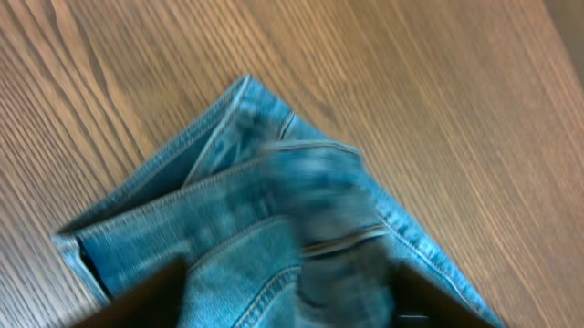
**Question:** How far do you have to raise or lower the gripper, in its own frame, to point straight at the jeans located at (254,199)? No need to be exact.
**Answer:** It's 3cm down.

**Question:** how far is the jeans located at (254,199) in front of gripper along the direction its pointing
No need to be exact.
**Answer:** 9cm ahead.

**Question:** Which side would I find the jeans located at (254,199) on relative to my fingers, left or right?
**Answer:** left

